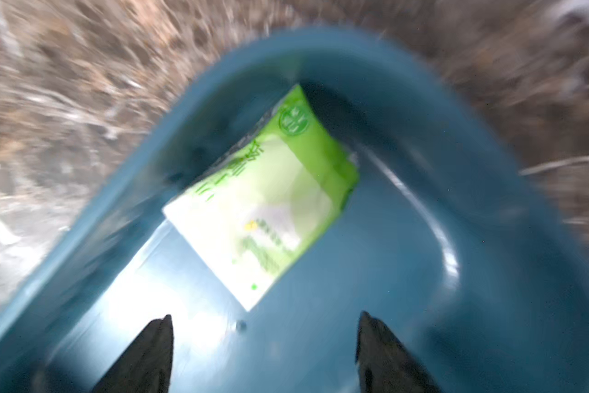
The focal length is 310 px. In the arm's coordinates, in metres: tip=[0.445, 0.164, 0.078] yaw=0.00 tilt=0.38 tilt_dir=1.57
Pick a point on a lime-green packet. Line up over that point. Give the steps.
Lime-green packet: pixel (251, 216)
Where the gripper would land: (262, 282)
Offset right in the picture ≈ -0.005 m
Offset up in the picture ≈ 0.025 m
Picture right, in the arm's axes = (cos(yaw), sin(yaw)) = (cos(0.00), sin(0.00)) = (1.000, 0.000)
Picture up, in the arm's axes = (-sin(yaw), cos(yaw)) = (0.000, 1.000)
Move = offset right * picture right + offset up * picture up = -0.005 * (1.000, 0.000) + 0.025 * (0.000, 1.000) = (-0.005, 0.025) m
Target = tip + move = (0.445, 0.164) + (-0.005, 0.025) = (0.440, 0.189) m
Length of the move = sqrt((-0.005)^2 + 0.025^2) = 0.025 m
Lined up already (within 0.02 m)? 0.025 >= 0.02, so no
